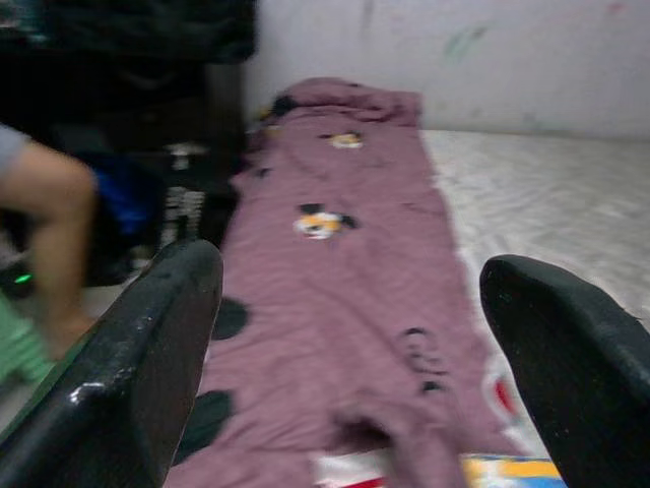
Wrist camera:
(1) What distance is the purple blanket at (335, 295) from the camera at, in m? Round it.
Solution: 0.61 m
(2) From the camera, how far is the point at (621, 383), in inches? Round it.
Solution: 2 in
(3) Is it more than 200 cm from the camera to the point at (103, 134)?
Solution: No
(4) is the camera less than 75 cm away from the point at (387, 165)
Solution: No
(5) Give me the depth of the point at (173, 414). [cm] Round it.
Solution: 7 cm
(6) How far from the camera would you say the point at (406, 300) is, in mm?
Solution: 605 mm
